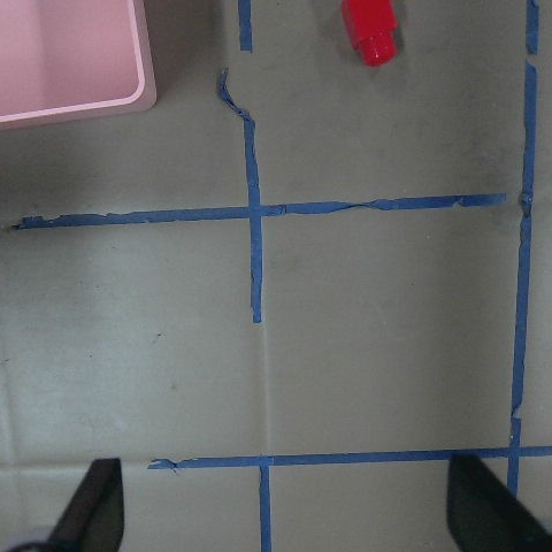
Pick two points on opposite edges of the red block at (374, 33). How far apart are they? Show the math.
Physical size ≈ 3.6 cm
Endpoints: (347, 33), (393, 33)
Size in the image = 393 - 347 = 46 px
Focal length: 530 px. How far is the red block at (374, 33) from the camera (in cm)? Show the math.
Depth = focal length × physical size / size in the image = 530 × 3.6 / 46 = 41.5 cm
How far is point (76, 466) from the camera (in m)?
0.518
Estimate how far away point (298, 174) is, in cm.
46.5
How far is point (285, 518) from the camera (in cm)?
52.3
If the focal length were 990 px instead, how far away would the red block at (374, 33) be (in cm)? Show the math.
Depth = focal length × physical size / size in the image = 990 × 3.6 / 46 = 77.5 cm
